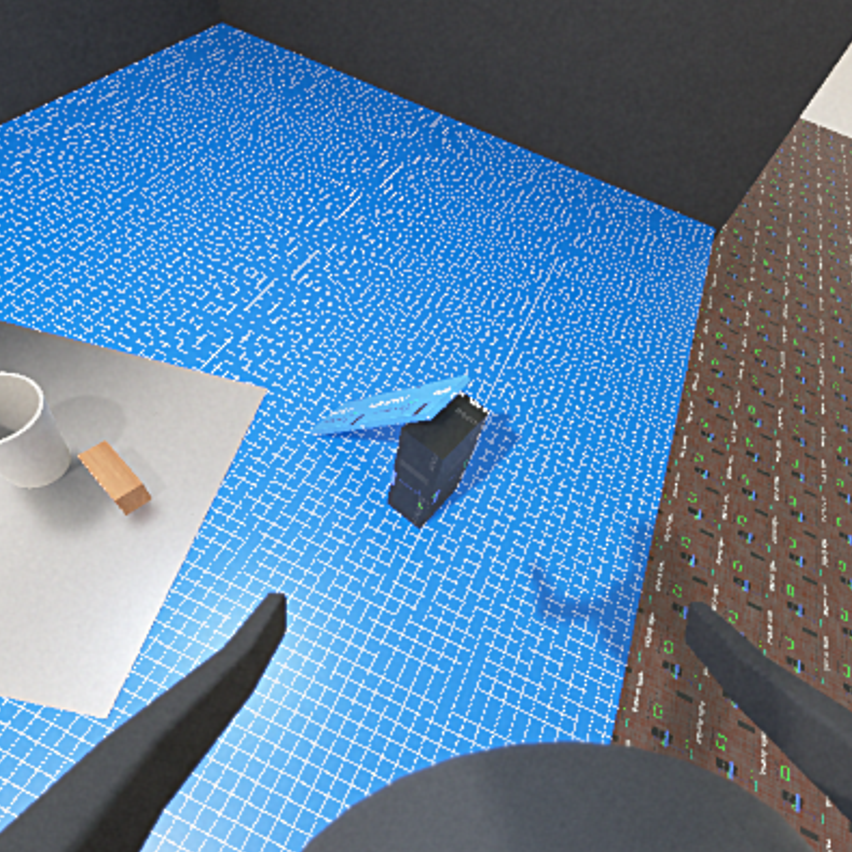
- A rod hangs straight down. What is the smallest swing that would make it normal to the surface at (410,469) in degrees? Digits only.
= 90
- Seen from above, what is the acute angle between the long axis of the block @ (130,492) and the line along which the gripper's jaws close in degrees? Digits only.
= 42
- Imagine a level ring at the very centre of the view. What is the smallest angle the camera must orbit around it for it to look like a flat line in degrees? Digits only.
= 55
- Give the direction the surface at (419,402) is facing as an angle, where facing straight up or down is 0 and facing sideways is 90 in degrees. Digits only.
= 51
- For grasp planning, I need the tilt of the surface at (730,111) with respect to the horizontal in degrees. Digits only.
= 90
